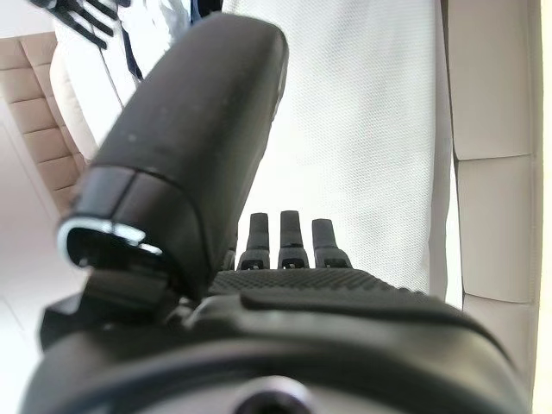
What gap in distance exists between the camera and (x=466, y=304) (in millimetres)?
477

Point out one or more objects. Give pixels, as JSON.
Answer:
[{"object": "bed cover", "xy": [361, 112]}]

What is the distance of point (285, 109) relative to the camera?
1.159 feet
